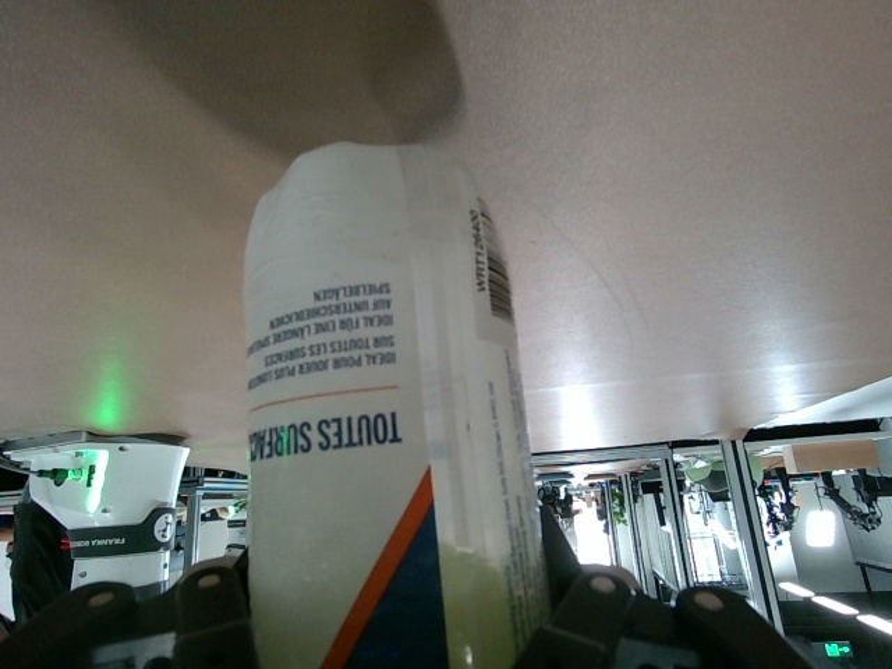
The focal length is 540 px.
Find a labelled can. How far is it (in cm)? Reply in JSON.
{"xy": [397, 542], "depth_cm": 10.5}
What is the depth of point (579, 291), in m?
0.316
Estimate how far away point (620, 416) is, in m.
0.802
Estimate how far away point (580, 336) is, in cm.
40.1
